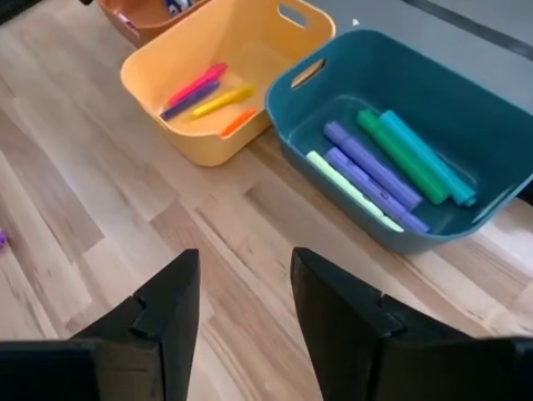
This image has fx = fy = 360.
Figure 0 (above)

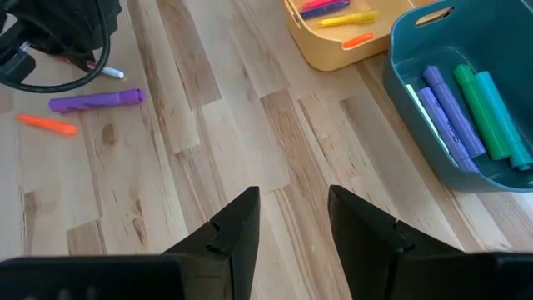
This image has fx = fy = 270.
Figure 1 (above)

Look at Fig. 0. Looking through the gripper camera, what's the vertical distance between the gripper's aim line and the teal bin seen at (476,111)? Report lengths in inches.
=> up: 0.7 inches
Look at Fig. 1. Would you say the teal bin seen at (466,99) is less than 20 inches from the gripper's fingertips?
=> yes
